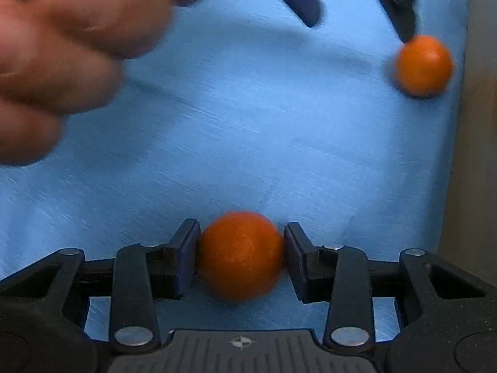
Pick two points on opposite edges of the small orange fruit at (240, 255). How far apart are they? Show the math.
True size ≈ 3.3 cm
Opposite edges: (240, 211), (240, 301)
Apparent size = 301 - 211 = 90 px
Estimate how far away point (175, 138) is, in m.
0.210
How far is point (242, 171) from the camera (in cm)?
19.6
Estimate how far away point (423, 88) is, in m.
0.206
